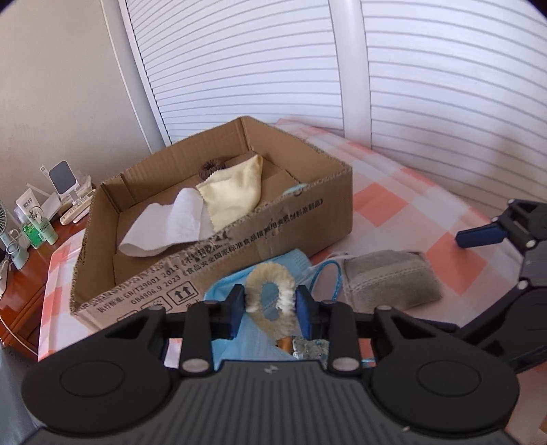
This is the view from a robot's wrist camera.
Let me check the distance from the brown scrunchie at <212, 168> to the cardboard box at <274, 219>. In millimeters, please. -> 204
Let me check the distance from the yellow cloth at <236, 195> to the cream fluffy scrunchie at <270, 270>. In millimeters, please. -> 164
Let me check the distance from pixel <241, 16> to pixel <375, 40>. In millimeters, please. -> 293
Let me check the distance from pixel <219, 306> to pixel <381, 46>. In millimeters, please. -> 389
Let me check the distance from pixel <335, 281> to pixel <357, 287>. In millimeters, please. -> 24
